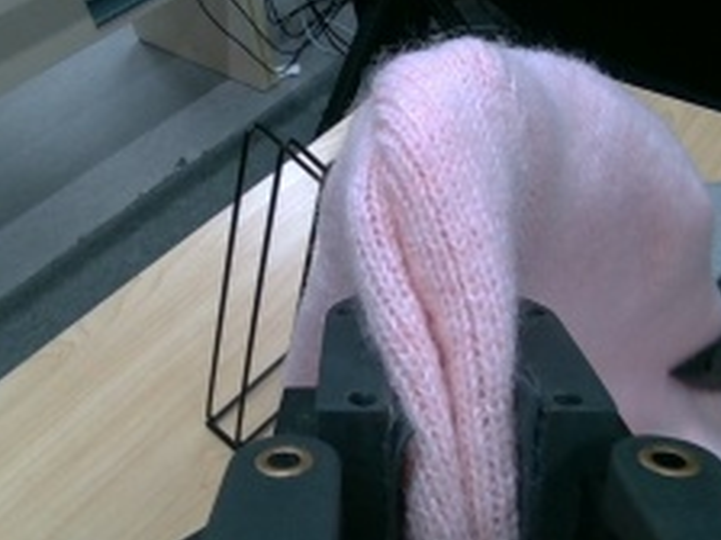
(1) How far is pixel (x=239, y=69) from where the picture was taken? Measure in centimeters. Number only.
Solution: 185.5
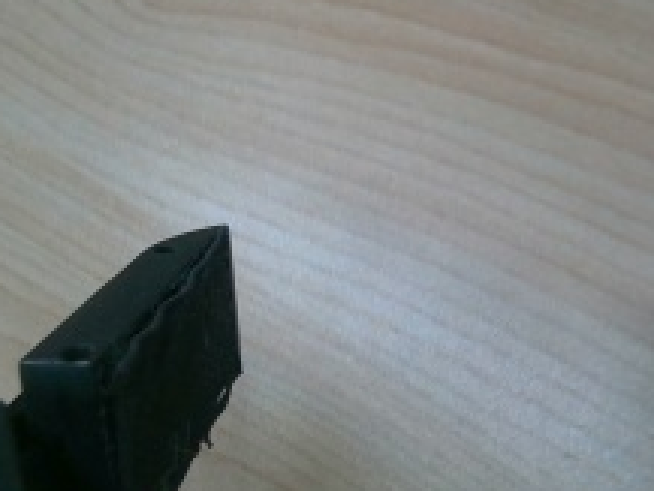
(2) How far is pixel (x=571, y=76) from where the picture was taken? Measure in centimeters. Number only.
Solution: 13.6
